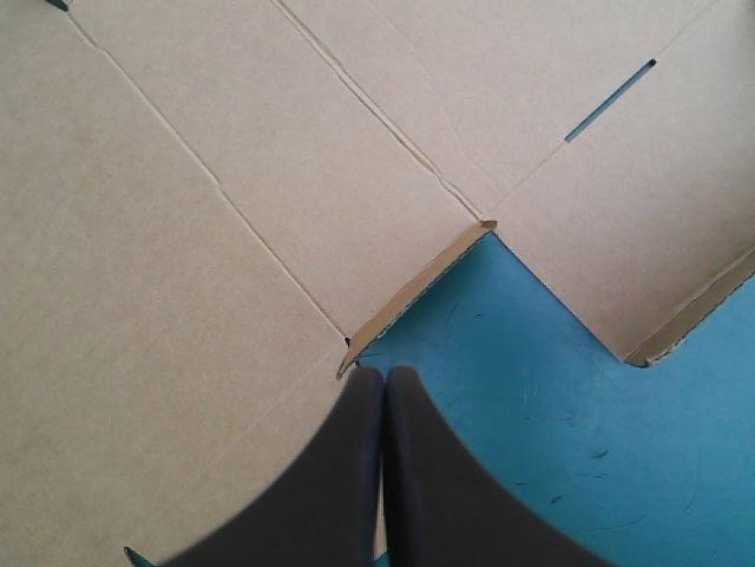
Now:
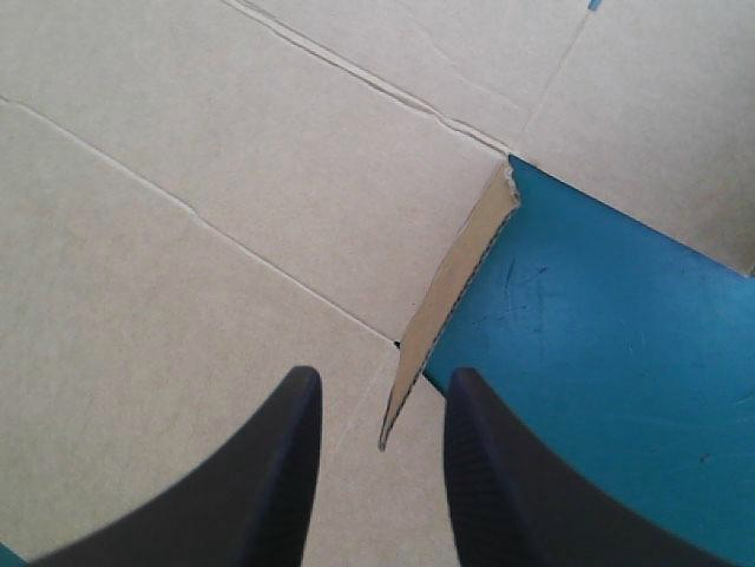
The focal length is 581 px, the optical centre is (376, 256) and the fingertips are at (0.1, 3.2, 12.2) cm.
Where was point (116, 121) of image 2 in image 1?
[181, 92]
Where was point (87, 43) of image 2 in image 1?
[184, 28]
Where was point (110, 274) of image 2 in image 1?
[119, 211]
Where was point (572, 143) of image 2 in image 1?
[527, 227]
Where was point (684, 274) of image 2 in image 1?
[578, 348]
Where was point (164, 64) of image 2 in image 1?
[241, 66]
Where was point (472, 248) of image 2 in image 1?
[433, 273]
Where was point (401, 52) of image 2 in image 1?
[427, 123]
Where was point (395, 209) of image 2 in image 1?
[383, 234]
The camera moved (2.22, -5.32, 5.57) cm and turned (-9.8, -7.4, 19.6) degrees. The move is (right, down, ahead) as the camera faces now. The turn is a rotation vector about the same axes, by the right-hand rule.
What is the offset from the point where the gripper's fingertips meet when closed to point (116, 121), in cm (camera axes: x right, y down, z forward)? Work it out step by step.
Same point in image 1: (181, 92)
Lens distortion: small
Corrected for the turn = (181, 92) rotated by (9.8, 7.4, -19.6) degrees = (192, 55)
Shift in x = 192 - 116 = 76 px
Pixels from centre = 192 - 376 = -184 px
Depth = (focal length * move right - pixels from centre * move ahead) / shift = (581 * 2.22 - (-184) * 5.57) / 76 = (1289.82 - (-1024.88)) / 76 = 2314.7 / 76 = 30.5 cm
Right of the camera: about -13.4 cm
Down from the camera: about -7.0 cm
From the fingertips = (right, down, depth) - fingertips = (-13.4, -7.0, 30.5) - (0.1, 3.2, 12.2) = (-13.5, -10.2, 18.3) cm
Would closing now pinch that exact spot? no
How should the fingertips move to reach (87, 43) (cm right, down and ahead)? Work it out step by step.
Same point in image 1: (184, 28)
Lens distortion: small
Corrected for the turn = (184, 28) rotated by (9.8, 7.4, -19.6) degrees = (169, -11)
Shift in x = 169 - 87 = 82 px
Pixels from centre = 169 - 376 = -207 px
Depth = (focal length * move right - pixels from centre * move ahead) / shift = (581 * 2.22 - (-207) * 5.57) / 82 = (1289.82 - (-1152.99)) / 82 = 2442.81 / 82 = 29.8 cm
Right of the camera: about -14.6 cm
Down from the camera: about -10.8 cm
From the fingertips = (right, down, depth) - fingertips = (-14.6, -10.8, 29.8) - (0.1, 3.2, 12.2) = (-14.7, -14.0, 17.6) cm
Would closing now pinch that exact spot? no
